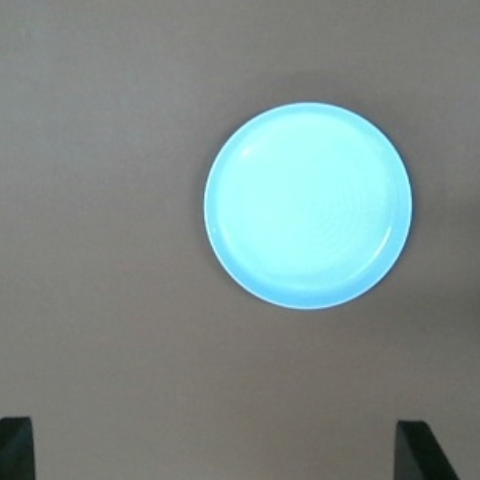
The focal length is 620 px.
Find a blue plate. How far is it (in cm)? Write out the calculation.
Position in the image: (306, 206)
Edges: (203, 206), (412, 206)
Size in pixels = 412 − 203 = 209 px
Physical size ≈ 18.7 cm
Depth = focal length × physical size / size in pixels = 620 × 18.7 / 209 = 55.5 cm
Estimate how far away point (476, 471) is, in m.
0.588
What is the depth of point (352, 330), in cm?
57.7
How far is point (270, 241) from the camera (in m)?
0.565
